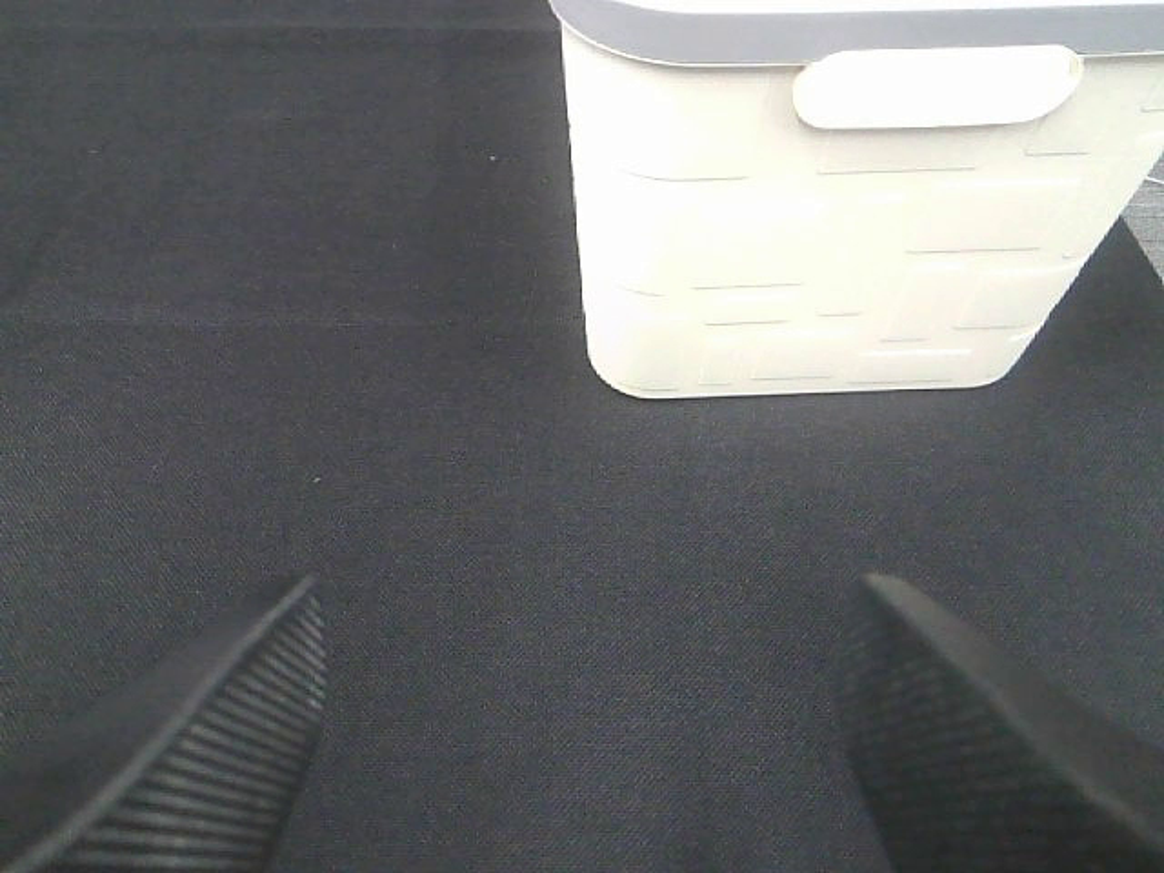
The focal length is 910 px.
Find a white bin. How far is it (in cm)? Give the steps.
Pixel: (817, 237)
Opposite edges: (575, 199), (1130, 199)
Apparent size = 1130 - 575 = 555 px
Real size ≈ 19.7 cm
Distance = focal length × real size / apparent size = 910 × 19.7 / 555 = 32.3 cm
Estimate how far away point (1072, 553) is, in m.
0.376
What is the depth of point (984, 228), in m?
0.334
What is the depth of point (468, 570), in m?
0.371
